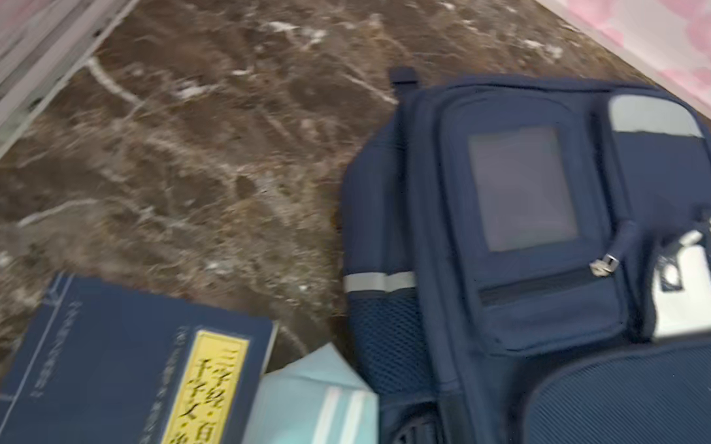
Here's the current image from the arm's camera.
In this image, is the dark-blue book at (80, 417) over 10 cm away from the camera? Write 1 for yes and 0 for no. -> 1
In this image, is the point at (20, 184) over 55 cm away from the camera? Write 1 for yes and 0 for no. -> 0
In this image, is the point at (619, 339) over 10 cm away from the camera? Write 1 for yes and 0 for no. -> 1
In this image, is the point at (260, 17) over 50 cm away from the camera? Write 1 for yes and 0 for no. -> 0
In this image, is the point at (527, 353) over 20 cm away from the camera? Write 1 for yes and 0 for no. -> 1
In this image, is the point at (571, 275) over 20 cm away from the camera? Write 1 for yes and 0 for no. -> 1
What's the camera depth reading for the point at (232, 422)? (Unit: cm) Leave out the unit. -> 26.5
